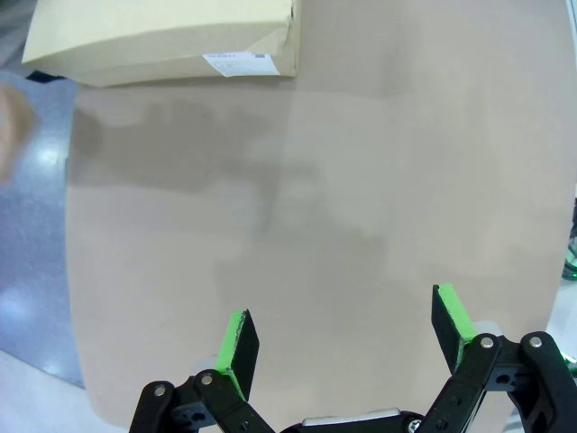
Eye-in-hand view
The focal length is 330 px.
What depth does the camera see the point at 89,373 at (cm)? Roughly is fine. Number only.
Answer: 34
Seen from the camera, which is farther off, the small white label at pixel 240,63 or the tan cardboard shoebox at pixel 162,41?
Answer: small white label
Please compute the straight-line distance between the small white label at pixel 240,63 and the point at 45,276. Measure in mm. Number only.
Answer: 1662
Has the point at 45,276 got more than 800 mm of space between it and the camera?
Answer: yes
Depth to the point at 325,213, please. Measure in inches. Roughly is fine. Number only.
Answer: 12
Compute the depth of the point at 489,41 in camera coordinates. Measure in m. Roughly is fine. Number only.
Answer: 0.27
